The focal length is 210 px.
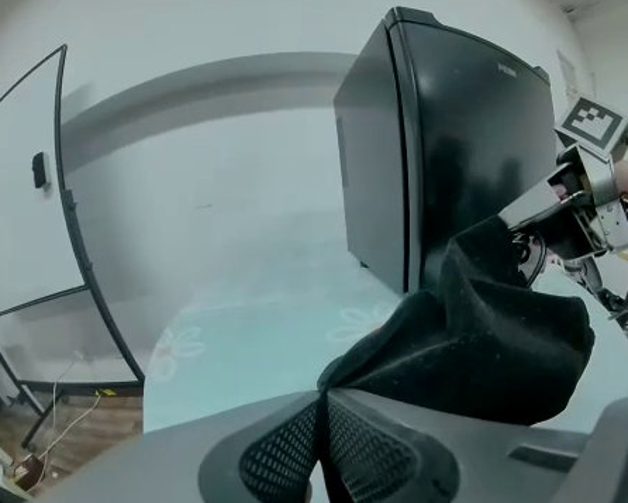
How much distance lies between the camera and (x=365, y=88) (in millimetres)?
360

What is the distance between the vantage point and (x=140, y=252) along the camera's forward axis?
0.79m

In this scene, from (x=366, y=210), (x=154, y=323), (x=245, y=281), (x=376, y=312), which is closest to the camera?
(x=376, y=312)

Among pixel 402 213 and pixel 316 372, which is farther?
pixel 402 213

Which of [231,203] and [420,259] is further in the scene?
[231,203]

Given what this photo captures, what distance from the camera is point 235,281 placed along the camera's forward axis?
591mm

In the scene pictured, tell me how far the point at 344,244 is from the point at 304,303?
46.1 cm

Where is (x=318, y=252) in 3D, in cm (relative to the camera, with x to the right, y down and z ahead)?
(1.8, 0.5, 77.1)

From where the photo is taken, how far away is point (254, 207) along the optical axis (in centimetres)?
83.2

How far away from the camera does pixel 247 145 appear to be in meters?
0.78

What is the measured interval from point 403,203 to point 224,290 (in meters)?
0.47

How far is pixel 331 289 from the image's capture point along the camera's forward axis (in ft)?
1.52

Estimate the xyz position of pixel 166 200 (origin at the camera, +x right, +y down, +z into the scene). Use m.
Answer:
(-0.593, -0.220, 0.772)

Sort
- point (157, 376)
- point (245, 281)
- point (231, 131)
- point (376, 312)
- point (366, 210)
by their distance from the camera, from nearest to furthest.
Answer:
point (157, 376), point (376, 312), point (366, 210), point (245, 281), point (231, 131)

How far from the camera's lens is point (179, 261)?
830 millimetres

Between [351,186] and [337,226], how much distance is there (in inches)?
13.63

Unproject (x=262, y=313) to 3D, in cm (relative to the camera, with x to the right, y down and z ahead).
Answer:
(-10.2, 12.0, 39.7)

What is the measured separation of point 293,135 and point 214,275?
2.138 ft

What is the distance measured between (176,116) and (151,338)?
40.40 inches

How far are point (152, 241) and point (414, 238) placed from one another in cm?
97.1

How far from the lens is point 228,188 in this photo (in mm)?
803

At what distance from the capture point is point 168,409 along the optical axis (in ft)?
0.60

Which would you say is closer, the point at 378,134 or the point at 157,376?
the point at 157,376
